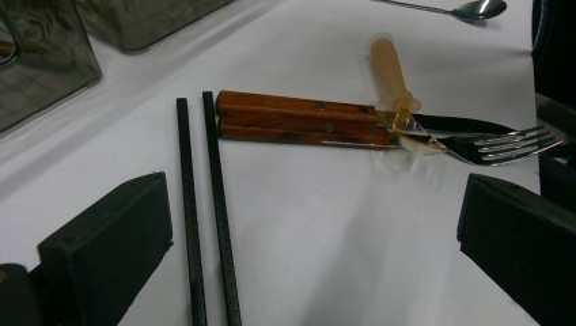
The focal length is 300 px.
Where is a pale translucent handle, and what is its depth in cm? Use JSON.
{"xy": [398, 99], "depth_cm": 18.7}
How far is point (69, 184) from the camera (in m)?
0.135
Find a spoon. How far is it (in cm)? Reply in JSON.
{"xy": [473, 14], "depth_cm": 30.8}
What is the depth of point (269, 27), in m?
0.246
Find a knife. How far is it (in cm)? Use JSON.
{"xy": [258, 117], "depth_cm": 16.6}
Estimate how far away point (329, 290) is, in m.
0.125
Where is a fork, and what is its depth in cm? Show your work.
Position in the image: (485, 150)
Edge pixels: (450, 153), (561, 140)
Span in pixels = sqrt((561 - 450)^2 + (153 - 140)^2) = 112 px
Real span ≈ 6.9 cm
Distance = focal length * real span / span in pixels = 300 * 6.9 / 112 = 18.5 cm
